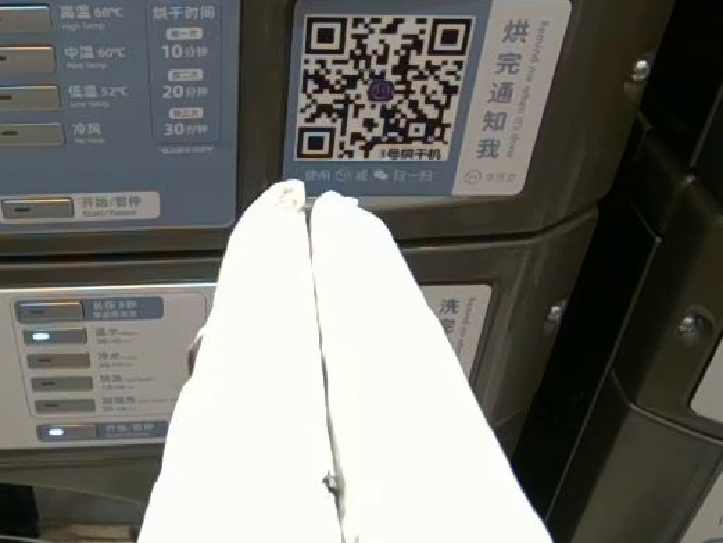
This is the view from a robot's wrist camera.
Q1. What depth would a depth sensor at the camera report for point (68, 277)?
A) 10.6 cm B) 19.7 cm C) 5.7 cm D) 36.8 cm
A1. D

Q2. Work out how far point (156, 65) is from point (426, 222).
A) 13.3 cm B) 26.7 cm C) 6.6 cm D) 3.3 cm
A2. A

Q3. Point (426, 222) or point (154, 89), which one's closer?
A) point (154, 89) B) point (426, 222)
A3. A

